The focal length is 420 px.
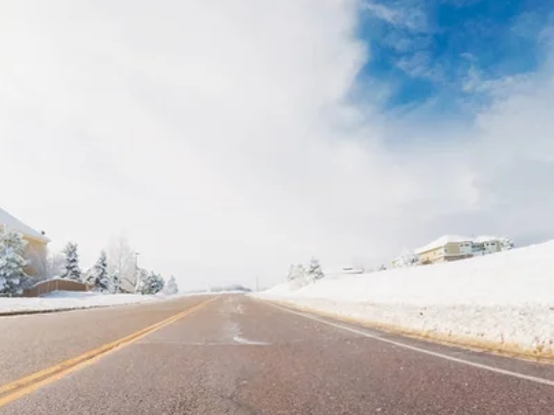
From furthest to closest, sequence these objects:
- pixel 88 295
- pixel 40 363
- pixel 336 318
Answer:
pixel 88 295 → pixel 336 318 → pixel 40 363

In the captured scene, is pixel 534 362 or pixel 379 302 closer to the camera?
pixel 534 362

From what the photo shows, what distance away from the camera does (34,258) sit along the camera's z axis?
5174cm

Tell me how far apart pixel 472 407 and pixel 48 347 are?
6.19m

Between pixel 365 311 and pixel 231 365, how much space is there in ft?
40.7

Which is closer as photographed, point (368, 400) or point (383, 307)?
point (368, 400)

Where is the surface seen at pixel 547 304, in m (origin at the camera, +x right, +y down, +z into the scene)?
(7.41, 2.70, 12.34)

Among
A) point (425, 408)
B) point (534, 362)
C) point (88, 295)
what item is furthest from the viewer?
point (88, 295)

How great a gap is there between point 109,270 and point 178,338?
244 ft

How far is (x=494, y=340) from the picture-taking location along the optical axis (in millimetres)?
8125

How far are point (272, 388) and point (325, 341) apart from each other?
4682 mm

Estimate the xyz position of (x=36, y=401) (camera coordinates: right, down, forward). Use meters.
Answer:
(-1.90, 1.54, 3.14)

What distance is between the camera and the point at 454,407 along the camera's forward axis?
11.3 ft

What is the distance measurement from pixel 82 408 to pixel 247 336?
677 cm

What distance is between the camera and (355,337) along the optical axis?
371 inches

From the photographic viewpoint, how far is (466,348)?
7.72 metres

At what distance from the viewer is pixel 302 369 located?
5.25 metres

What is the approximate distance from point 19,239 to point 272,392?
48.3 meters

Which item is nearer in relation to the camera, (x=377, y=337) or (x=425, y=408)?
(x=425, y=408)

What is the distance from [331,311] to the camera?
69.4ft

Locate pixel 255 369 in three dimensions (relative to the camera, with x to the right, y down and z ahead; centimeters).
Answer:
(-28, 201, 520)

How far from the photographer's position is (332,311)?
20.9 metres

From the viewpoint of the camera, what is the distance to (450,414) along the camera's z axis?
3.23 meters
